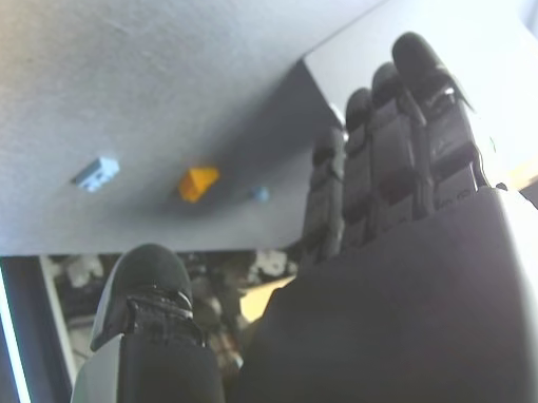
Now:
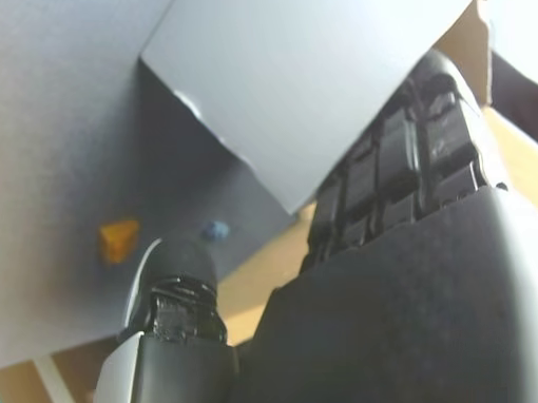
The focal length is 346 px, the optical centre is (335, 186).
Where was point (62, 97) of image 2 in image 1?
[235, 71]
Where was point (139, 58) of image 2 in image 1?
[300, 58]
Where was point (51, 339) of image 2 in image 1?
[99, 242]
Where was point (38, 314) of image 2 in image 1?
[104, 221]
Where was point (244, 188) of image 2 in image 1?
[299, 167]
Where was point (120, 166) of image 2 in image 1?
[235, 128]
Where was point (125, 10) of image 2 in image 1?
[314, 23]
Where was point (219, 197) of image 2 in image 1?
[279, 169]
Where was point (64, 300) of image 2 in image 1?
[129, 215]
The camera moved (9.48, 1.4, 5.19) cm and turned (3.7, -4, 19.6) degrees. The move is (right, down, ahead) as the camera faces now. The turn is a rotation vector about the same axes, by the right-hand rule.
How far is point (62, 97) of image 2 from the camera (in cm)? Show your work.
Match in image 1: (235, 71)
Lens distortion: small
With the camera's turn undone = (235, 71) rotated by (-3.7, 4, -19.6) degrees = (234, 131)
Shift in x = 234 - 62 = 172 px
Pixels from centre = 234 - 335 = -101 px
Depth = (focal length * move right - pixels from centre * move ahead) / shift = (346 * 9.48 - (-101) * 5.19) / 172 = (3280.08 - (-524.19)) / 172 = 3804.27 / 172 = 22.1 cm
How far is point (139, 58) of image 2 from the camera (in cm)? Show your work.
Match in image 1: (300, 58)
Lens distortion: small
With the camera's turn undone = (300, 58) rotated by (-3.7, 4, -19.6) degrees = (288, 98)
Shift in x = 288 - 139 = 149 px
Pixels from centre = 288 - 335 = -47 px
Depth = (focal length * move right - pixels from centre * move ahead) / shift = (346 * 9.48 - (-47) * 5.19) / 149 = (3280.08 - (-243.93)) / 149 = 3524.01 / 149 = 23.7 cm
